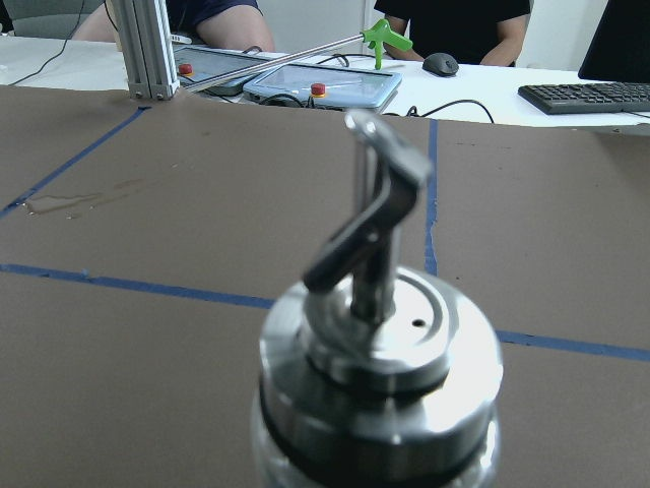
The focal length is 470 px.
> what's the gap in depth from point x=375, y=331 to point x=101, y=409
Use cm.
18.1
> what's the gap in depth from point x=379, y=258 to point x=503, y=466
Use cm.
16.2
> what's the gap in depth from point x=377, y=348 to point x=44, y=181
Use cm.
40.4
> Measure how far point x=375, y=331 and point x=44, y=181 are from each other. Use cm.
51.0
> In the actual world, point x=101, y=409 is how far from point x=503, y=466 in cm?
22.8
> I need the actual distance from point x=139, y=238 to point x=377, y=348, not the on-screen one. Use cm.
36.8
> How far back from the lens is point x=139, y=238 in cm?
41.2
